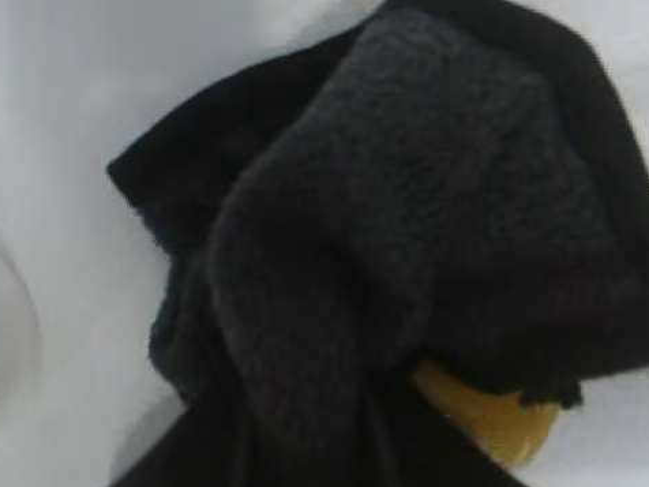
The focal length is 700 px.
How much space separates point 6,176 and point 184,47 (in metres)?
0.041

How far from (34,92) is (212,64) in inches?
1.28

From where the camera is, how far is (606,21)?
10.1cm

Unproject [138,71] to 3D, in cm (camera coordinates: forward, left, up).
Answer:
(11.3, 3.1, 2.8)

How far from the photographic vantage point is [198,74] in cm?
11.2

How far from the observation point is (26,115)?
119mm

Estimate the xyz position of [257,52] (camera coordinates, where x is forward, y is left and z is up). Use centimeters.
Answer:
(11.0, 1.1, 3.1)

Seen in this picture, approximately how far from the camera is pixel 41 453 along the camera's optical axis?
5.07 inches

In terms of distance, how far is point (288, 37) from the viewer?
10.9 centimetres

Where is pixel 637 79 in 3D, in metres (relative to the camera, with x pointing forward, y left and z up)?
(0.102, -0.044, 0.023)

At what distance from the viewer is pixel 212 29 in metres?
0.111

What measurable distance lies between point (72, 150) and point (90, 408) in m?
0.046

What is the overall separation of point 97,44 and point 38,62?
12mm

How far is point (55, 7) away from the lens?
0.114m

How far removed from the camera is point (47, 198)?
12.1cm

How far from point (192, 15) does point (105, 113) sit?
2.2 cm

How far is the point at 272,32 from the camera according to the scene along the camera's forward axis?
10.9cm
